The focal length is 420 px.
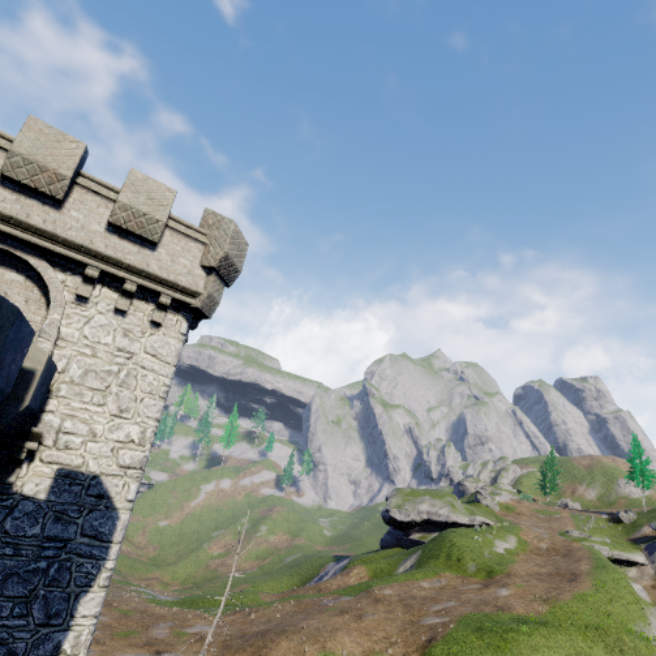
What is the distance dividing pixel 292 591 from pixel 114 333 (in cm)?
3879

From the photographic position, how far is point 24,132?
11159mm

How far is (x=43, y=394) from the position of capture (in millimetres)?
10031

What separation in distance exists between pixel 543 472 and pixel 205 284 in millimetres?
73320

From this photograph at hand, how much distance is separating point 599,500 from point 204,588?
6587 centimetres

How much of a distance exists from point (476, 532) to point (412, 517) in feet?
32.3

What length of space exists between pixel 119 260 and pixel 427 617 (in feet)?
90.9

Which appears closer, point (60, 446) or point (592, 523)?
point (60, 446)

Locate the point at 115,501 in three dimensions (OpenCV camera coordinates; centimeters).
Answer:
(-562, 462, 1112)

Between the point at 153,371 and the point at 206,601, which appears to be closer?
the point at 153,371

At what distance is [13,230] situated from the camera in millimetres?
11019

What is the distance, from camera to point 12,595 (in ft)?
31.4

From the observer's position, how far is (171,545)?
7818 centimetres

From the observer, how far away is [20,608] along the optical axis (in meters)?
9.57

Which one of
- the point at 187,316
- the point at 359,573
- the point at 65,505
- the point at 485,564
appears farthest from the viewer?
the point at 359,573

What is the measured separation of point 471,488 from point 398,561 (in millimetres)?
34367

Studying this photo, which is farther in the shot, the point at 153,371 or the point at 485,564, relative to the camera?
the point at 485,564

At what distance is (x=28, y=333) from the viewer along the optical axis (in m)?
7.55

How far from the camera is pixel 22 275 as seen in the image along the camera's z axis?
37.8 ft

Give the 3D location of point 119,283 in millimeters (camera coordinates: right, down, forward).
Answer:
(-6085, -1273, 12527)

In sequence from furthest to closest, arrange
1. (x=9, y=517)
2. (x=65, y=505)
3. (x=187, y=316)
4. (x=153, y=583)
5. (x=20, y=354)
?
1. (x=153, y=583)
2. (x=187, y=316)
3. (x=65, y=505)
4. (x=9, y=517)
5. (x=20, y=354)

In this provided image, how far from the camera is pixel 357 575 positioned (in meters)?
41.5

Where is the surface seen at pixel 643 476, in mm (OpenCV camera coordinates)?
(42550, 20063, 53848)
